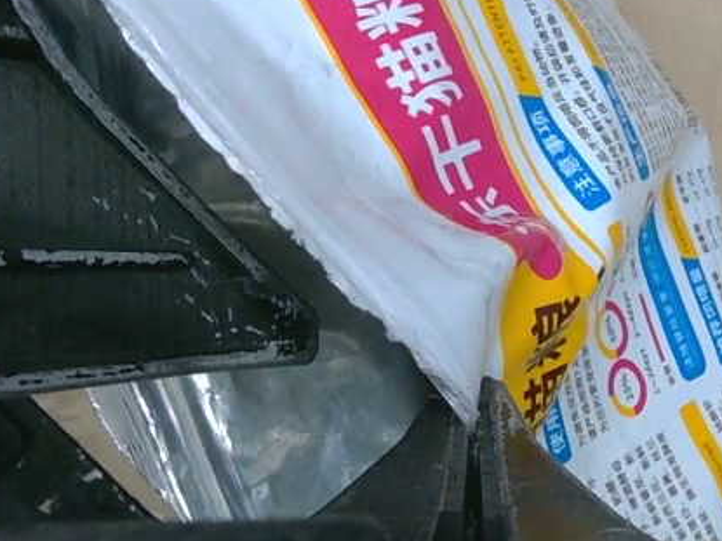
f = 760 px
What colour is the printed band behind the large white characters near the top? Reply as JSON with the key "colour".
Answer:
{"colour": "pink"}
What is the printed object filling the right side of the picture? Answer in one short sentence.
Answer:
It is an open bag of cat food.
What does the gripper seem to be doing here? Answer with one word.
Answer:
Grasping
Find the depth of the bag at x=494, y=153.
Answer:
Roughly 0.157 m from the viewpoint.
